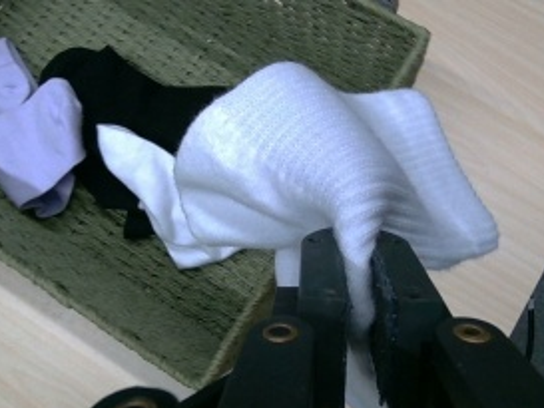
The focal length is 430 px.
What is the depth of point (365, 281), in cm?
9.6
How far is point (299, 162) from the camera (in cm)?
11.3
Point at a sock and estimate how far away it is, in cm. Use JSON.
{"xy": [28, 146], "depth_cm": 35.4}
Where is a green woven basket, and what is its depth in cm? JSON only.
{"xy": [198, 42], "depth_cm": 39.9}
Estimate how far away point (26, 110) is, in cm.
36.2
